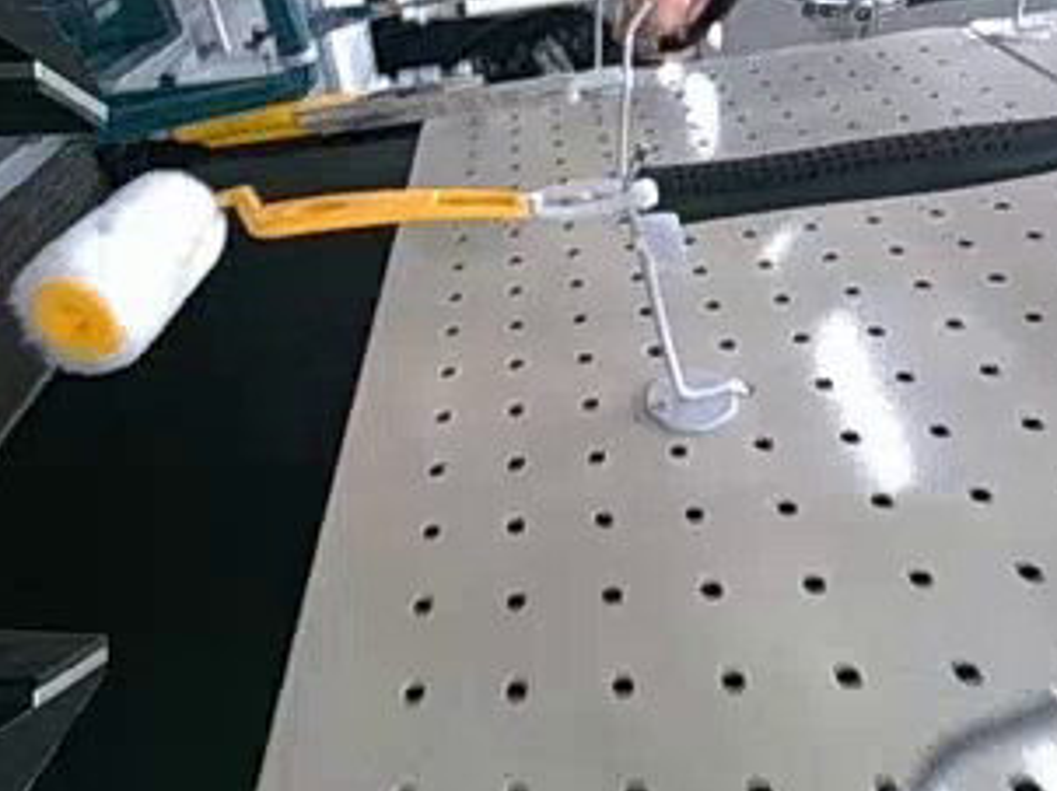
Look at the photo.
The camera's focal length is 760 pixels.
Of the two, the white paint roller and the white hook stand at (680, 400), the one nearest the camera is the white paint roller.
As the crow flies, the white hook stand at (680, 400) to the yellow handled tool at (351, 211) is 14 centimeters.
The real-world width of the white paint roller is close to 4 centimeters.
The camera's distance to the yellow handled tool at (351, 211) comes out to 25 centimeters.
